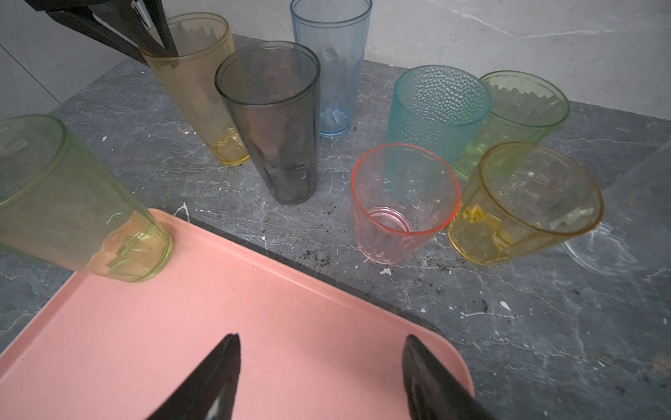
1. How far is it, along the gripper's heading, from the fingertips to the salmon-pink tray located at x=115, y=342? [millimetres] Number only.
84
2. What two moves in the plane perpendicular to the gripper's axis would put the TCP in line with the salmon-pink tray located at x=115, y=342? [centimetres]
19 left, 11 down
